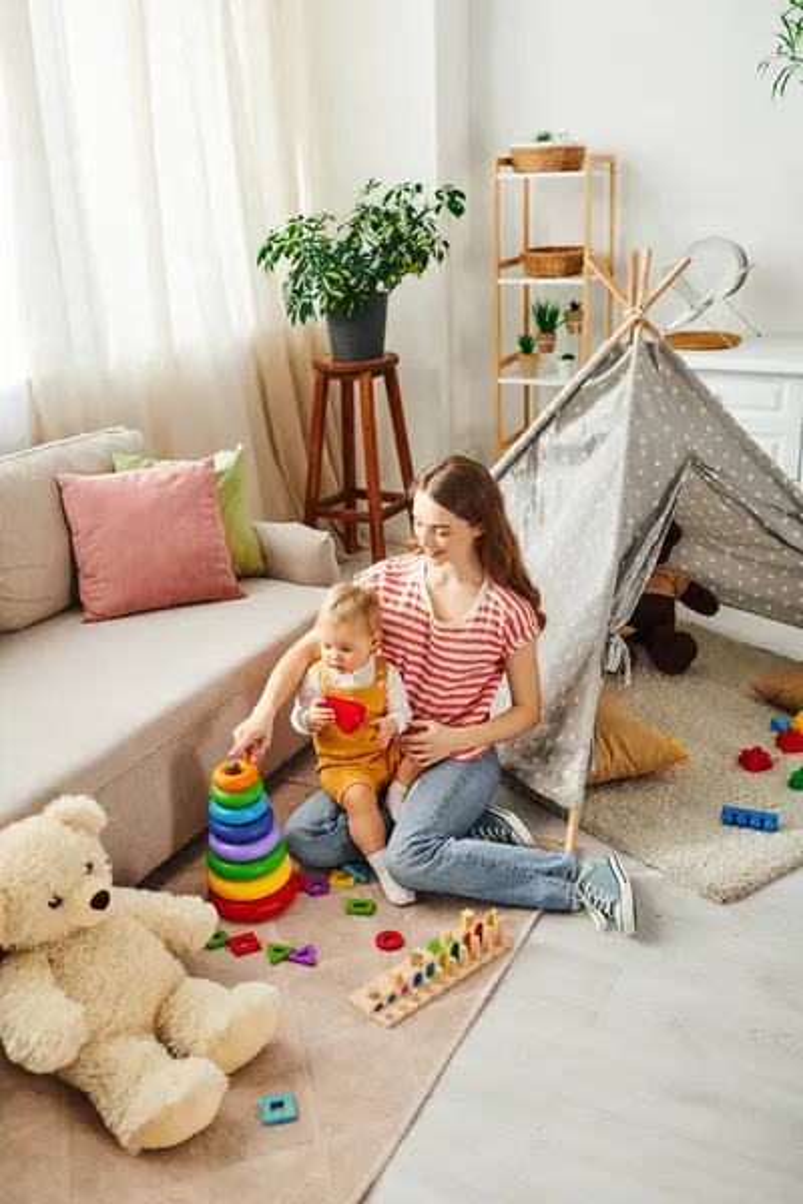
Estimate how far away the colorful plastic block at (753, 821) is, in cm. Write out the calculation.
Endpoints: (720, 814), (778, 824)
Actual size ≈ 12.6 cm
Apparent size = √((778 − 720)² + (824 − 814)²) = 59 px
Focal length ≈ 1250 px
Depth = focal length × actual size ÷ apparent size = 1250 × 12.6 ÷ 59 = 266.9 cm
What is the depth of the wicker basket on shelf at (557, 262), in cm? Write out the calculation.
Endpoints: (522, 262), (584, 262)
Actual size ≈ 20.8 cm
Apparent size = 584 − 522 = 62 px
Depth = focal length × actual size ÷ apparent size = 1250 × 20.8 ÷ 62 = 419.4 cm
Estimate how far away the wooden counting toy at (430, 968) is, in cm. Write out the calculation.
Endpoints: (362, 1013), (503, 918)
Actual size ≈ 30.3 cm
Apparent size = √((503 − 362)² + (1013 − 918)²) = 170 px
Depth = focal length × actual size ÷ apparent size = 1250 × 30.3 ÷ 170 = 222.8 cm
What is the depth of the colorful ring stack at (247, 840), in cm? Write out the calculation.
Endpoints: (218, 765), (276, 916)
Actual size ≈ 31.4 cm
Apparent size = √((276 − 218)² + (916 − 765)²) = 162 px
Depth = focal length × actual size ÷ apparent size = 1250 × 31.4 ÷ 162 = 242.3 cm
